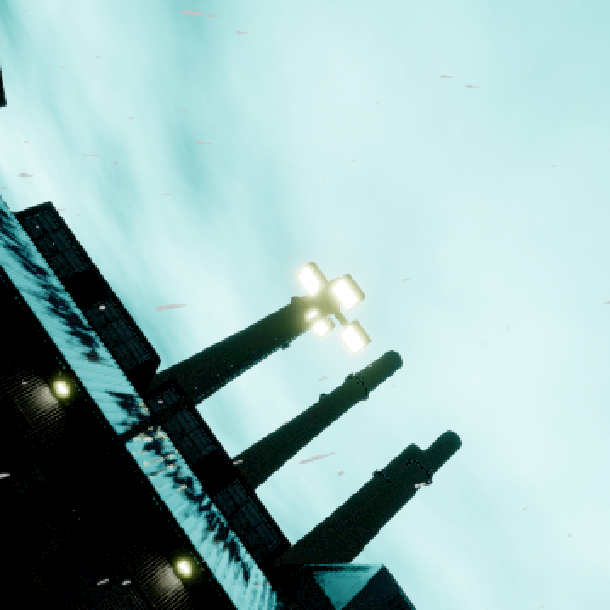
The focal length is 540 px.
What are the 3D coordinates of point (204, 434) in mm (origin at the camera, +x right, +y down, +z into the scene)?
(-5230, 6992, 29235)

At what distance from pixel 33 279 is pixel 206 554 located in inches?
506

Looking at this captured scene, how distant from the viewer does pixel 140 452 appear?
794 inches

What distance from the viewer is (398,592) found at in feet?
61.7

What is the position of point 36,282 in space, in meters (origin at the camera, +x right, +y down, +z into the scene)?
(-10.74, -0.78, 23.13)

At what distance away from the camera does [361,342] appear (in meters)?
12.9

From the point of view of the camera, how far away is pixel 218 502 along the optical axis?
92.2 feet

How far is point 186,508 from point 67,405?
26.2ft

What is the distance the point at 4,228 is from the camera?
24.3 m

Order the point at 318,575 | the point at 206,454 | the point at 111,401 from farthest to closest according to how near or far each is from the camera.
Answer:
the point at 206,454 → the point at 318,575 → the point at 111,401

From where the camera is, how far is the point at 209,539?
20.7 meters

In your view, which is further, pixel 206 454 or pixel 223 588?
pixel 206 454

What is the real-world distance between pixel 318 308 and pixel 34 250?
18.4 meters

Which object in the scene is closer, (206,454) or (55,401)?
(55,401)

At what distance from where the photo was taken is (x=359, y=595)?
1813cm

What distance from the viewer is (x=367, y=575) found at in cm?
1905

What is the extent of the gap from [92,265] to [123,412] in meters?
12.0

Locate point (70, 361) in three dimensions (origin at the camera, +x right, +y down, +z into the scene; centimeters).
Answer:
(-825, 209, 2011)

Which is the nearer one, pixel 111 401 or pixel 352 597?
pixel 352 597

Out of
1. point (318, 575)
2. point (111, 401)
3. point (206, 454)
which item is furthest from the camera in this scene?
point (206, 454)

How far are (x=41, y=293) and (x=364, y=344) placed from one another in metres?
15.5

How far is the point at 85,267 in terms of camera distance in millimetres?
31024

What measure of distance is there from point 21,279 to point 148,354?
9592 millimetres
